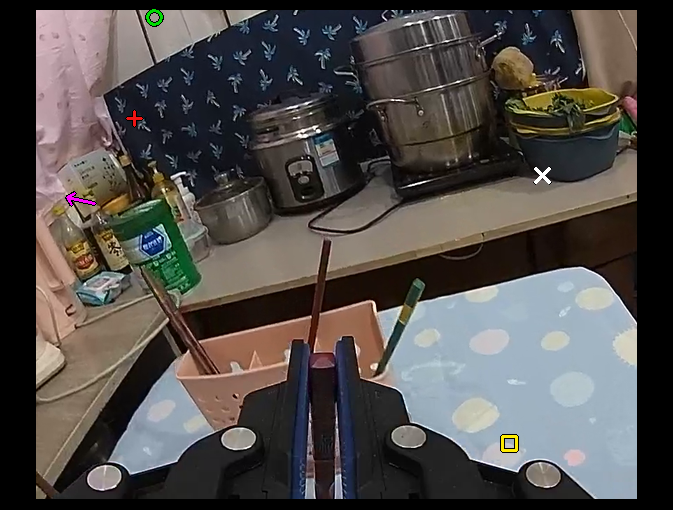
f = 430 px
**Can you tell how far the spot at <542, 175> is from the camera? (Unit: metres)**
about 0.793 m

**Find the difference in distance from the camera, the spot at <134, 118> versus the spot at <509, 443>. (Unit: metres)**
about 0.894 m

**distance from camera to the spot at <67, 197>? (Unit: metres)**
about 1.069 m

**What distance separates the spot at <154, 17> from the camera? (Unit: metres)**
about 1.179 m

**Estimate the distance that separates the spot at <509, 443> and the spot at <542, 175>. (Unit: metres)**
about 0.611 m

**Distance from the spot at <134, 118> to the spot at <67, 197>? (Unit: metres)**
about 0.349 m

